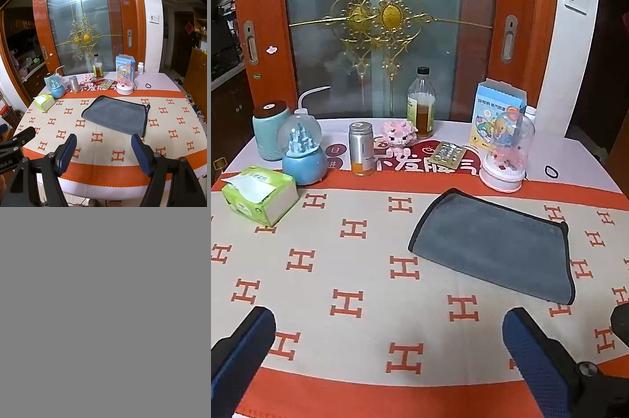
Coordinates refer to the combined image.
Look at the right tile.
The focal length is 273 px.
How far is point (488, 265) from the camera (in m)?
0.432
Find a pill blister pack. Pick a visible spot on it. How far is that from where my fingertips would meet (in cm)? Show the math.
Where the fingertips would meet: pixel (385, 304), depth ≈ 13.1 cm
Pill blister pack: pixel (445, 153), depth ≈ 66.0 cm
Forward = object depth - fingertip depth = 66.0 - 13.1 = 52.9 cm
Right of the fingertips ≈ 15.2 cm
Down from the fingertips ≈ -23.6 cm
Straight-line distance = √(forward² + right² + down²) = √(52.9² + 15.2² + (-23.6)²) = 59.9 cm
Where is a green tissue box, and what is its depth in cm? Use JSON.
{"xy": [260, 196], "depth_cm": 46.4}
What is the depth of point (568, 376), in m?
0.063
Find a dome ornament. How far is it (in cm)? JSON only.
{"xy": [505, 154], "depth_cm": 53.1}
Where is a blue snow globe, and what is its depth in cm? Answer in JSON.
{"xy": [302, 154], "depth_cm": 53.5}
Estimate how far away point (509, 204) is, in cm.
54.2
